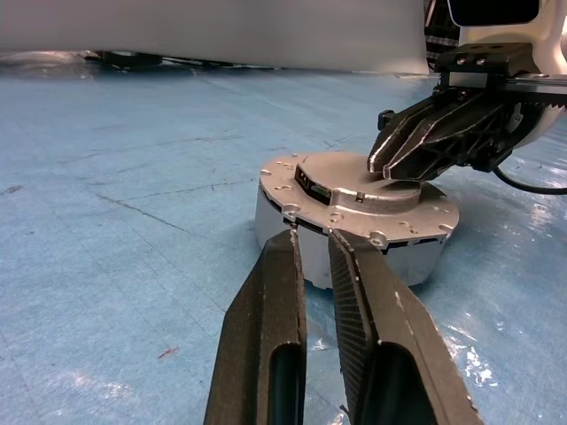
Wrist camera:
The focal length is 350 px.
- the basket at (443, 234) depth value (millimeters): Not in this picture
- direct distance the spot at pixel (191, 297)–the spot at pixel (220, 92) (millimeters): 390
